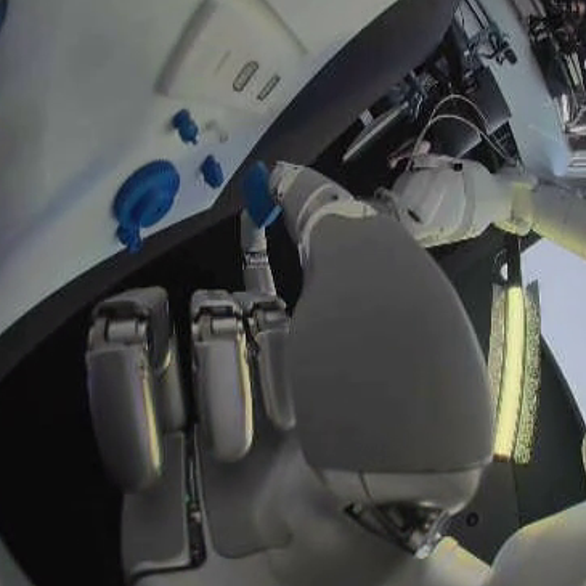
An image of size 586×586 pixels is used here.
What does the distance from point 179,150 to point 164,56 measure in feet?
0.27

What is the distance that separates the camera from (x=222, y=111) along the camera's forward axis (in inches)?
5.89

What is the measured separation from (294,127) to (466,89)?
1.744 ft

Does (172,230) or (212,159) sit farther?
(172,230)

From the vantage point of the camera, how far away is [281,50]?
12.1 centimetres

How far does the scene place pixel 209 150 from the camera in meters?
0.19

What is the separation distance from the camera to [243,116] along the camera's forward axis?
17.8cm

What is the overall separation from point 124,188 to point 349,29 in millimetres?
227

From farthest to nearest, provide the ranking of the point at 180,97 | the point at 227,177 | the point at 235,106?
the point at 227,177 > the point at 235,106 > the point at 180,97

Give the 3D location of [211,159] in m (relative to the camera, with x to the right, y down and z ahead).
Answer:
(-0.086, -0.108, 0.197)

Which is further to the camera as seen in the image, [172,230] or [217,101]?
[172,230]

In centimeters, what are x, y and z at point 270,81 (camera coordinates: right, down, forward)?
(-2.1, -14.0, 14.4)

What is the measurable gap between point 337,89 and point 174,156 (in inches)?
10.28

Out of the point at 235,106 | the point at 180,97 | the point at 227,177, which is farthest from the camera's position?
the point at 227,177

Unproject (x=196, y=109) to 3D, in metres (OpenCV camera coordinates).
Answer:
(-0.072, -0.105, 0.127)

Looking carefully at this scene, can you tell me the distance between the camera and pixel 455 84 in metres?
0.38

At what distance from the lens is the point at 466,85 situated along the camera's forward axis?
35.4 centimetres

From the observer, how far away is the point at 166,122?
115 millimetres

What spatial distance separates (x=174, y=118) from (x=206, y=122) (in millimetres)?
36

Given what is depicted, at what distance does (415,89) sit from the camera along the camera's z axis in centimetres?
87.1

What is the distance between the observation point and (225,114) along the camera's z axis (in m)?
0.16

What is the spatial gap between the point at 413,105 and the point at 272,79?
1.34 meters

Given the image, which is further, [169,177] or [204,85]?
[169,177]
